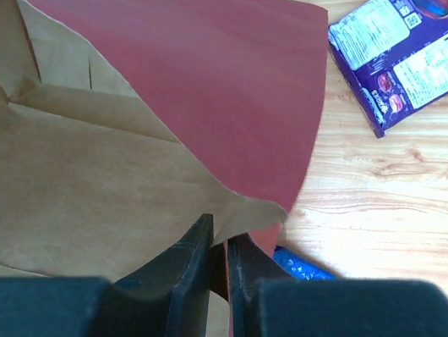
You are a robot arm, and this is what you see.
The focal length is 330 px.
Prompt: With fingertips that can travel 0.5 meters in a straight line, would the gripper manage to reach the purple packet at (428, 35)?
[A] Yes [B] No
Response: [A]

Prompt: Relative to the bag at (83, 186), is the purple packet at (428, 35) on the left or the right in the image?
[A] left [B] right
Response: [B]

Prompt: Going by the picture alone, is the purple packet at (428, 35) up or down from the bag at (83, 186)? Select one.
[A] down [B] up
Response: [B]

